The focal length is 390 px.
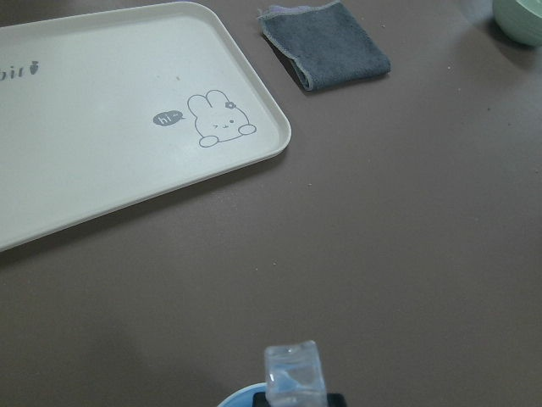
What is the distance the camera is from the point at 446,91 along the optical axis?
1.590ft

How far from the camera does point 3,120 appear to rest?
33.1 centimetres

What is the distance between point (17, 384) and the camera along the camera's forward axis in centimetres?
24.6

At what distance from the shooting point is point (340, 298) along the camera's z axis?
1.058ft

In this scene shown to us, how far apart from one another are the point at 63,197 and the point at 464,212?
369 mm

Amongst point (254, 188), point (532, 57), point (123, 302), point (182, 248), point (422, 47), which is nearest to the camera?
point (123, 302)

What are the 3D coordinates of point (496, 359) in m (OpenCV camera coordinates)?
(0.187, 0.128, 0.326)

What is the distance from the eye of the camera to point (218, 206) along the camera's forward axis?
1.111 ft

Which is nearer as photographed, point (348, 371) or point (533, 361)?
point (348, 371)

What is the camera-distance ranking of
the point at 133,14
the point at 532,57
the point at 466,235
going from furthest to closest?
1. the point at 532,57
2. the point at 133,14
3. the point at 466,235

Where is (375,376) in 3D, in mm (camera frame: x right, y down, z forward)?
(79, 129, 298)

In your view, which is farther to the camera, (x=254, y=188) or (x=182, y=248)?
(x=254, y=188)

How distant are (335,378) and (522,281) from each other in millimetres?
212

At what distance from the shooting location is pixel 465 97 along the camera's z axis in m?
0.487

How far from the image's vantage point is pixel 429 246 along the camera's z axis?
367mm

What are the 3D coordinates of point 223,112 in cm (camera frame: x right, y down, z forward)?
(-4.8, -9.2, 38.9)

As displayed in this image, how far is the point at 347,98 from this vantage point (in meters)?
0.439

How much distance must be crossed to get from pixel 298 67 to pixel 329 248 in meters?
0.210

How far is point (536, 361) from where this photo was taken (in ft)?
1.093

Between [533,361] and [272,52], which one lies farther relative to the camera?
[272,52]

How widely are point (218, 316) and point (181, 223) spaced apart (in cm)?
8.2

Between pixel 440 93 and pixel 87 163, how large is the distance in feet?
1.323
